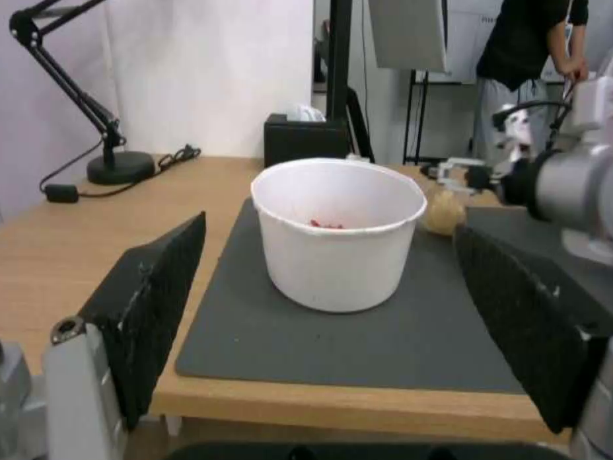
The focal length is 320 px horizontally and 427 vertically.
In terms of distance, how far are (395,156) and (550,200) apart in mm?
2743

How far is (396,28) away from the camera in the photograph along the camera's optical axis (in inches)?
71.29

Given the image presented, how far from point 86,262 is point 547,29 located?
2368 millimetres

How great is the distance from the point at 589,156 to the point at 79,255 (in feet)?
2.25

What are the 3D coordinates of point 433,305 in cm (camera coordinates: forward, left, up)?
(40.1, -15.9, -7.1)

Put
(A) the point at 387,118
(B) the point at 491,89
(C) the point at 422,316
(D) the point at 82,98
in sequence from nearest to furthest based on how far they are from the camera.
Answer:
(C) the point at 422,316, (D) the point at 82,98, (B) the point at 491,89, (A) the point at 387,118

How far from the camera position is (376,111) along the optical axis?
2.94m

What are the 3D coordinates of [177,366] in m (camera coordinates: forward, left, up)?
(0.320, 0.130, -0.103)

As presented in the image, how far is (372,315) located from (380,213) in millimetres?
149

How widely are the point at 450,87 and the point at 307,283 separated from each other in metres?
2.92

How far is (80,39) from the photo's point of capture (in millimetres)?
796

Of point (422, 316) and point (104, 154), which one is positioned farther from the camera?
point (104, 154)

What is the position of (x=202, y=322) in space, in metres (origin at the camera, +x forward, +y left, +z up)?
(0.371, 0.121, -0.080)

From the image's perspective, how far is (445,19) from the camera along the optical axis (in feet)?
5.75

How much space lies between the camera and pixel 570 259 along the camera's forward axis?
50.0 cm

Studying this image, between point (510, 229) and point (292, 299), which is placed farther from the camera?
point (510, 229)

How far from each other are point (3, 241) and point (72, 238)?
0.10 metres

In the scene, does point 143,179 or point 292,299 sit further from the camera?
point 143,179

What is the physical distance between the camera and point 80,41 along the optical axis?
797 millimetres

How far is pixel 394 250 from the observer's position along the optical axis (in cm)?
36.5

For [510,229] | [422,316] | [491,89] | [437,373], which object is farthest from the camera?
[491,89]

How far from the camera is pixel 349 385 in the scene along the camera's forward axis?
1.017 feet

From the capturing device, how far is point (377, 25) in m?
1.90
